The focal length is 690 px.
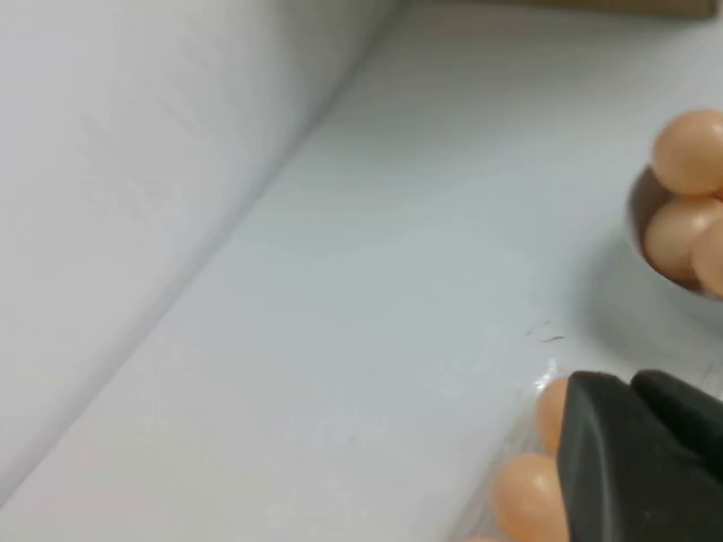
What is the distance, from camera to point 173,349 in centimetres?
60.2

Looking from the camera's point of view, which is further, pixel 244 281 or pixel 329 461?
pixel 244 281

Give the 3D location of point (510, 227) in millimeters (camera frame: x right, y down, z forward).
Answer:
(108, -37, 508)

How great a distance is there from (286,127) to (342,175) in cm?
8.5

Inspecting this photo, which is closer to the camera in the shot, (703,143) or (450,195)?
(703,143)

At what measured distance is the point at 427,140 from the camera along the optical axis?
1.997 ft

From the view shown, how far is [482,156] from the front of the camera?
565 millimetres

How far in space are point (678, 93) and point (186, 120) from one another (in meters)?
0.39

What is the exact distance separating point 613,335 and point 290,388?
23.2cm

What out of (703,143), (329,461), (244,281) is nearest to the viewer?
(703,143)

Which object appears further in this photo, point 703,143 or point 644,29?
point 644,29

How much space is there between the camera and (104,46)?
518 millimetres

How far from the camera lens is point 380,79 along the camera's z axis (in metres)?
0.70

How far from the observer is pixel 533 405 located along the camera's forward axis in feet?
1.37

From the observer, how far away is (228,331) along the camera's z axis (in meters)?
0.58

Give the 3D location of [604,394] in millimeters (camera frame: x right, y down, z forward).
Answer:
(36, 17, 103)

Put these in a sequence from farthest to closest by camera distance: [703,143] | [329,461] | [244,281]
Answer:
[244,281], [329,461], [703,143]

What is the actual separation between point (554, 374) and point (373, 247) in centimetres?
19.5

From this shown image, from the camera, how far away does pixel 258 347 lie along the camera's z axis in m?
0.56

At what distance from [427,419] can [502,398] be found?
0.05 m

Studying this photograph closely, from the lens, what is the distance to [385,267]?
54.4cm

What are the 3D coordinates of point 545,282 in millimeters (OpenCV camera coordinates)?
(123, 3, 467)

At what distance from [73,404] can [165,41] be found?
31.2 cm
